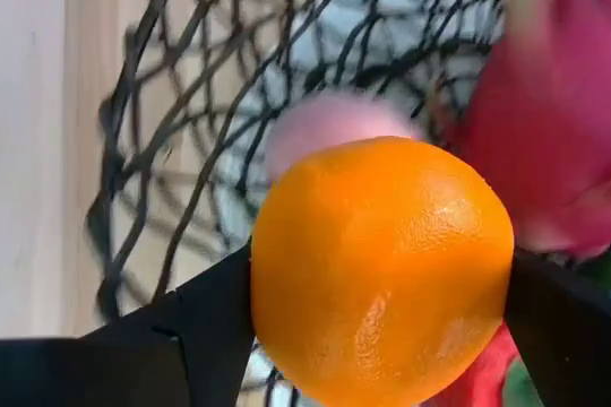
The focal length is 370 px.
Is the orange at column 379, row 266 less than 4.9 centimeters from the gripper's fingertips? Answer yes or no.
Yes

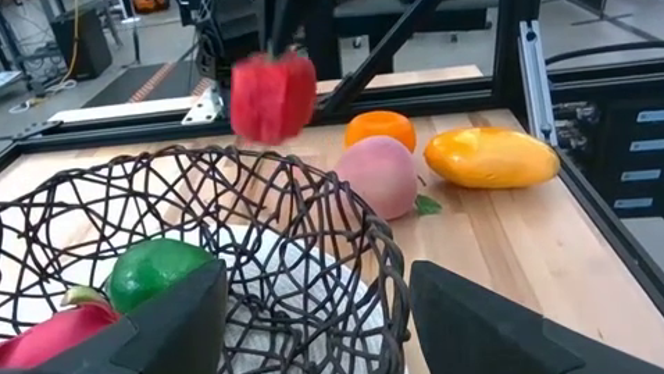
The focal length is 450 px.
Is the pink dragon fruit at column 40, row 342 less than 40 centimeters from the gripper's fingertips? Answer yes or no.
Yes

